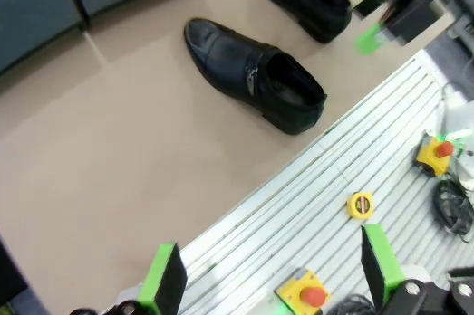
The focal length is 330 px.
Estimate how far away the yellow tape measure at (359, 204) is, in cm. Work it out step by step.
Real size ≈ 6.0 cm
Endpoints: (359, 192), (359, 219)
Size in the image = 219 - 192 = 27 px
Depth = focal length · real size / size in the image = 330 · 6.0 / 27 = 73.3 cm
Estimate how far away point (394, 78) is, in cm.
86.6
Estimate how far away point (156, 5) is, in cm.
54.5
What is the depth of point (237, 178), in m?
0.51
